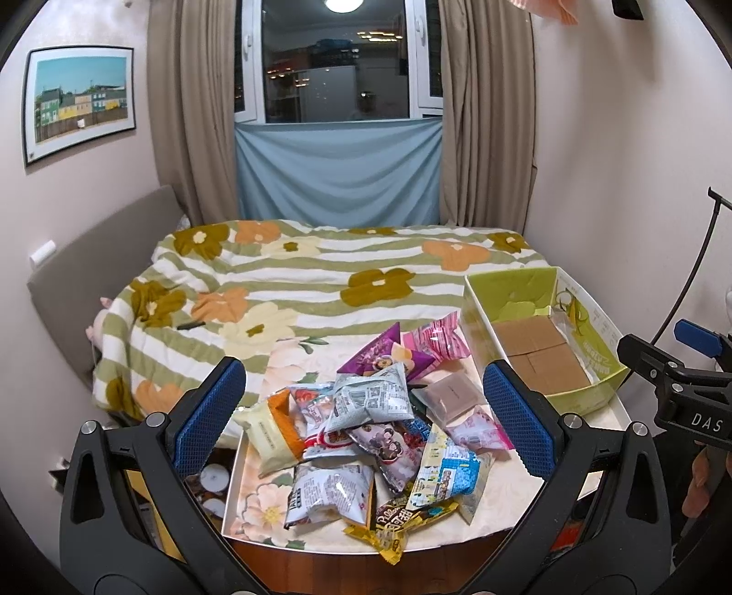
1. In this picture, how far from the camera is the green-striped flowered blanket located at <320, 275>?
About 111.5 centimeters.
2. Quick sanity check: the point at <466, 200> more than 300 centimeters out from the camera? Write 1 for yes and 0 for no.
0
3. I need the actual distance from the green-striped flowered blanket located at <320, 275> to the point at <223, 265>, not the on-screen one.
About 48.3 centimeters.
4. Could you estimate how much farther the point at <223, 265> is from the camera than the point at <368, 367>?
About 73.3 centimeters.
5. So which is further, the point at <227, 399> or the point at <325, 266>?
The point at <325, 266>.
6. Looking at this photo, would you say the point at <239, 249> is nearer to the camera than the point at <281, 227>? Write 1 for yes and 0 for no.
1
7. Find the distance between the point at <239, 249> and the point at <227, 399>.
About 130.0 centimeters.
